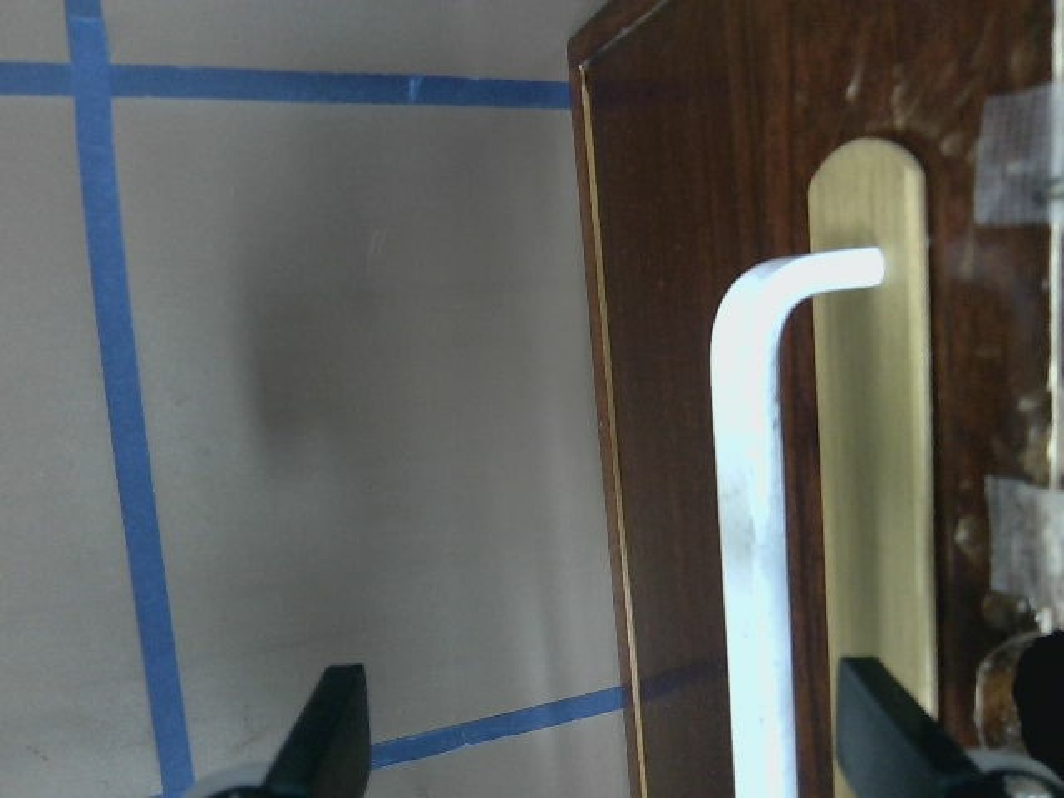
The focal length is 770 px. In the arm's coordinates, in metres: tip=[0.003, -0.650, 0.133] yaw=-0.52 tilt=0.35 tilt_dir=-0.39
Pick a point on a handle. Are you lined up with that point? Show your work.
Handle: pixel (752, 532)
Where the gripper would land: (449, 534)
Offset right in the picture ≈ 0.024 m
Offset up in the picture ≈ 0.032 m
Picture right, in the arm's axes = (cos(yaw), sin(yaw)) = (cos(-0.52), sin(-0.52)) = (0.868, -0.497)
Picture up, in the arm's axes = (-sin(yaw), cos(yaw)) = (0.497, 0.868)
Move = offset right × picture right + offset up × picture up = 0.024 × (0.868, -0.497) + 0.032 × (0.497, 0.868) = (0.037, 0.016) m
Goal = tip + move = (0.003, -0.650) + (0.037, 0.016) = (0.040, -0.634) m
Length of the move = √(0.037² + 0.016²) = 0.040 m
Lined up (within 0.02 m)? 0.040 ≥ 0.02, so no
